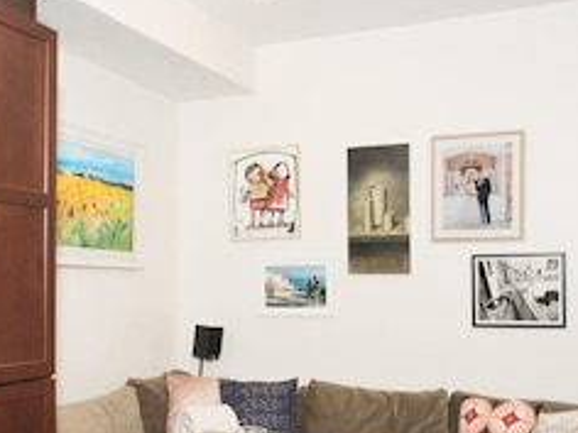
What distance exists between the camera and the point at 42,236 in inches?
108

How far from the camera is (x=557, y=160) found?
4290 millimetres

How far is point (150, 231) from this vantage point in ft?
15.4

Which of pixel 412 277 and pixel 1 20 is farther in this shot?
pixel 412 277

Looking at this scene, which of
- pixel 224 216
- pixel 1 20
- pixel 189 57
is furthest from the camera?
pixel 224 216

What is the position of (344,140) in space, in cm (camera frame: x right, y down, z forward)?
(32, -44, 473)

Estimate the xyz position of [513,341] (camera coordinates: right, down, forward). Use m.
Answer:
(1.23, 0.70, 4.28)

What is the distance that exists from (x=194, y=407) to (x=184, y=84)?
189 centimetres

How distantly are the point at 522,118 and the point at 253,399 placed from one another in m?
2.14

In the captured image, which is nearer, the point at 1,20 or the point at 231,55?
the point at 1,20

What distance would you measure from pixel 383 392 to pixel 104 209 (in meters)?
1.88

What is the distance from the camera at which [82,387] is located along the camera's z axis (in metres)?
4.00

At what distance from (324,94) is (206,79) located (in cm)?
73

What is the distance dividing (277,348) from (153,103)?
5.57 feet

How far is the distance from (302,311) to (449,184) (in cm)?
114

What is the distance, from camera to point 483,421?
3974 mm

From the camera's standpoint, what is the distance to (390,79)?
183 inches

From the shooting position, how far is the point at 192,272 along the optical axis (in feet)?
16.3

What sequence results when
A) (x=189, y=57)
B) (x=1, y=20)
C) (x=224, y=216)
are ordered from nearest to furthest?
(x=1, y=20), (x=189, y=57), (x=224, y=216)

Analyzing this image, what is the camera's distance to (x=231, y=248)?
4912mm

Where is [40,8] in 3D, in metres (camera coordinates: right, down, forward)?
(-1.06, -0.87, 3.35)

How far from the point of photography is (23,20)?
2722 mm
